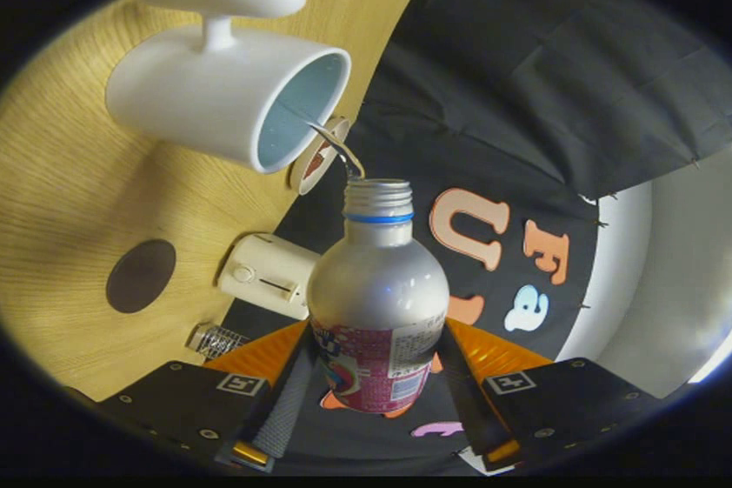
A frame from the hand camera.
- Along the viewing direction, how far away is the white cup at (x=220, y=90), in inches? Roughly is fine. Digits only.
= 3
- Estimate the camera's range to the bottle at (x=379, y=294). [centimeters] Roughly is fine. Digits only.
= 10
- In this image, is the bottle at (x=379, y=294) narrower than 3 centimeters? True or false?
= False.
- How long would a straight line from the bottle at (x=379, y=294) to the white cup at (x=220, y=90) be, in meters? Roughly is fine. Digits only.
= 0.10
